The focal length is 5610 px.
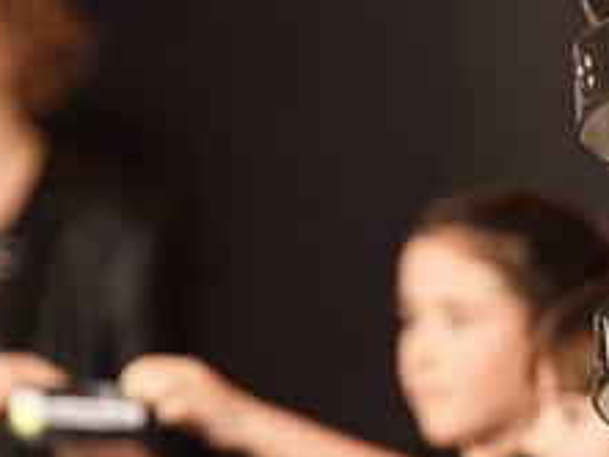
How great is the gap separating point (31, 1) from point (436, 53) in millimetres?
532

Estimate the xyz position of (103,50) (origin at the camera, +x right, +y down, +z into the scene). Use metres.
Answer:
(-0.26, -0.23, 7.22)

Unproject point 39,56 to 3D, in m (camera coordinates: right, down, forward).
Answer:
(-0.33, -0.21, 6.96)

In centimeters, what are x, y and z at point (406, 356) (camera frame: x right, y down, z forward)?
(10, 13, 562)

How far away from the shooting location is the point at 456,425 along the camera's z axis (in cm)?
548

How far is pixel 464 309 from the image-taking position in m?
5.49

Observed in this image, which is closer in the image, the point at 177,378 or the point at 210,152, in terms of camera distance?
the point at 177,378

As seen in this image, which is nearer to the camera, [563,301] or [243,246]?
[563,301]

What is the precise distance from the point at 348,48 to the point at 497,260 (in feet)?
4.75

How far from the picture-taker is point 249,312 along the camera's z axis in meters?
6.96

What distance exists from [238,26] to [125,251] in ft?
1.46

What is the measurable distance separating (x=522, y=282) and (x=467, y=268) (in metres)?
0.06

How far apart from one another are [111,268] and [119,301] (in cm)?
4

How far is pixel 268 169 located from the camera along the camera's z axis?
6.97 meters

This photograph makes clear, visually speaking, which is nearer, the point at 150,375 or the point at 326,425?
the point at 150,375

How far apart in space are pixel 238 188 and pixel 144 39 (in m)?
0.28

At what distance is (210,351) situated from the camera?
7005mm

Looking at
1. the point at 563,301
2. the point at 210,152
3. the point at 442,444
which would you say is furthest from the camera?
the point at 210,152

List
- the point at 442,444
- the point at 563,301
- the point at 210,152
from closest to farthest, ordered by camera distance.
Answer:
the point at 563,301, the point at 442,444, the point at 210,152

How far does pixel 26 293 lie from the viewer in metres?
6.68

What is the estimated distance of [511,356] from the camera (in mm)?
5483

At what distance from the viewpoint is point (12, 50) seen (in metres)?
6.94

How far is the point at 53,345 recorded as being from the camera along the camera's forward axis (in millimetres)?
6661
